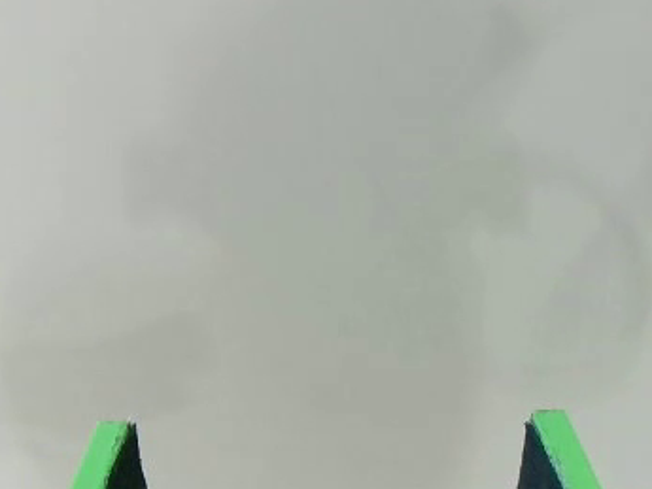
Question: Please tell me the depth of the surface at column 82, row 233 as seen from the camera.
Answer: ~28.5 centimeters

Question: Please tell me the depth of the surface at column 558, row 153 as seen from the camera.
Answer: ~25.5 centimeters

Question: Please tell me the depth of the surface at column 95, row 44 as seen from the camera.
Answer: ~28.0 centimeters

